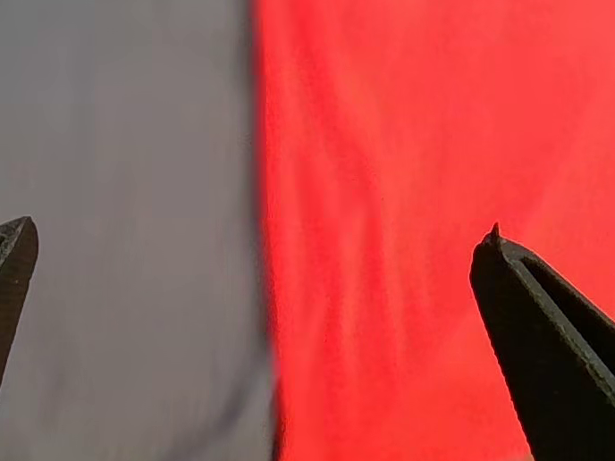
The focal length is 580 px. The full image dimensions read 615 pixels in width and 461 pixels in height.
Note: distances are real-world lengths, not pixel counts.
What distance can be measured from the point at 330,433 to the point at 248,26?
19.5 centimetres

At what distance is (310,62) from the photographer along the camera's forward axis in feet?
0.925

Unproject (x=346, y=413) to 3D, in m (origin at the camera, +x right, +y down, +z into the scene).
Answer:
(0.018, 0.091, 0.292)

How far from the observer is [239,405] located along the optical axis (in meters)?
0.255

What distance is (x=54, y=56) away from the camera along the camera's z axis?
209mm

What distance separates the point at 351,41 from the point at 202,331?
161 mm

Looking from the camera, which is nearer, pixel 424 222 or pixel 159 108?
pixel 159 108

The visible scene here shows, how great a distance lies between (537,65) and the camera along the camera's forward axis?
1.278 ft

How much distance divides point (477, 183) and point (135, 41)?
214mm

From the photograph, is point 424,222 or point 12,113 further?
point 424,222

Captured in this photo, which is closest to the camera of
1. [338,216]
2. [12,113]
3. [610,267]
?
[12,113]

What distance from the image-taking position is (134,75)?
9.00 inches

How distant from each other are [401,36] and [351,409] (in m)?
0.195

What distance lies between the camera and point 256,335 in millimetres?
260

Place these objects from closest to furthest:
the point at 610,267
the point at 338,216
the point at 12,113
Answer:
the point at 12,113 < the point at 338,216 < the point at 610,267

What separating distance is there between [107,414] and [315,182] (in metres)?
0.141

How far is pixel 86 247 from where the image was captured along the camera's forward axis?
215 millimetres

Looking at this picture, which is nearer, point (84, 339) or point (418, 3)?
point (84, 339)

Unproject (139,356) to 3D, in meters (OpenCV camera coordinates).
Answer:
(-0.068, 0.051, 0.228)

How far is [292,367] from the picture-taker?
0.890ft

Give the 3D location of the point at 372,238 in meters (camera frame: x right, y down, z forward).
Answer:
(0.031, 0.004, 0.304)

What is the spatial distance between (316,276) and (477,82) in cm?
16.1

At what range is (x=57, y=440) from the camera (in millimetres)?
209
